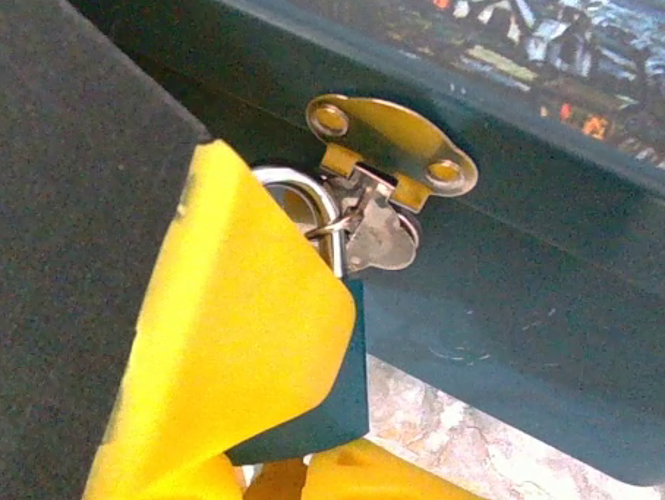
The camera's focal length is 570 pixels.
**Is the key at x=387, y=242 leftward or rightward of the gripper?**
Right.

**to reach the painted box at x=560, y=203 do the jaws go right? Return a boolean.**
True

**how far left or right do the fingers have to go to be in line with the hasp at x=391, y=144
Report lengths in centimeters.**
1.5 centimeters right.

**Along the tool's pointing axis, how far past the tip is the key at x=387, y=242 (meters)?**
0.009 meters.

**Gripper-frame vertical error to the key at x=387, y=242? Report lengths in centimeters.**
3.6 centimeters up.

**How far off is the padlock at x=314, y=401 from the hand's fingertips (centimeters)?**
2.4 centimeters.

